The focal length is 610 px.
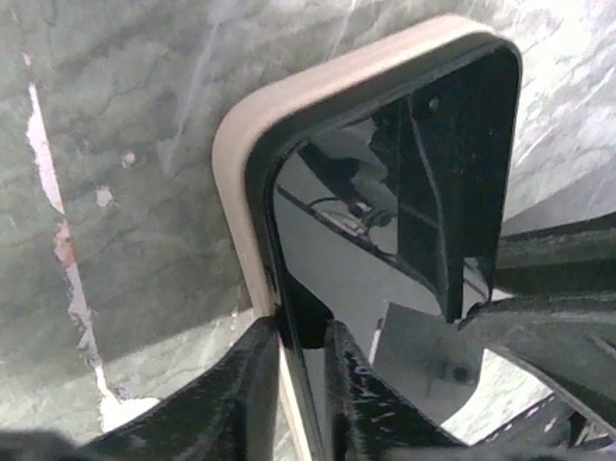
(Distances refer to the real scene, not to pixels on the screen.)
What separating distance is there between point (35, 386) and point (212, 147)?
0.214 ft

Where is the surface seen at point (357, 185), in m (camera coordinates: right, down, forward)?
(0.010, -0.009, 0.126)

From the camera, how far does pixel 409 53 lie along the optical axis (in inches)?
4.99

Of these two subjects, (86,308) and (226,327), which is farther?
(226,327)

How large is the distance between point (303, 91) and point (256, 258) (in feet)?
0.116

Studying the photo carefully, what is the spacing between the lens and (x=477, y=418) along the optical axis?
289 mm

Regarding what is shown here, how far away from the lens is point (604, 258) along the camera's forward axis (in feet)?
0.604

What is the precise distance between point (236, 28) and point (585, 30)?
11.7 centimetres

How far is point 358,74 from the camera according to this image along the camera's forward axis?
0.123 meters

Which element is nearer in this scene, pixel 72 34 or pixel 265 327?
pixel 72 34

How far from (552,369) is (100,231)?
140 mm

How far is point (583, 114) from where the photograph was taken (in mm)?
202

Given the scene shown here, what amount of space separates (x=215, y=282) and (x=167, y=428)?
6.7 cm

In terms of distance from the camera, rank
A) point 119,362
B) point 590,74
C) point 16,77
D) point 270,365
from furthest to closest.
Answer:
point 590,74
point 119,362
point 270,365
point 16,77

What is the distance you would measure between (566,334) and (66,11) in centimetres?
15.1

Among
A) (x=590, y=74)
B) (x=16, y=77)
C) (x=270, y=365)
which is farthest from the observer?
(x=590, y=74)

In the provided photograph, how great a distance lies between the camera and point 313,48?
128mm

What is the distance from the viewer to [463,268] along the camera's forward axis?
16.9cm

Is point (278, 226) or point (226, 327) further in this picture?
point (226, 327)

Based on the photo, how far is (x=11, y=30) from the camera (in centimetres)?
9.6

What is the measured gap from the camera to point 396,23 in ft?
0.452

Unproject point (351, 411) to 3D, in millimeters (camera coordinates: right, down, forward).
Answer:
(6, 26, 87)

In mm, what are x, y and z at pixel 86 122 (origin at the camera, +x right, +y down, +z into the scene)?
(-39, -19, 110)
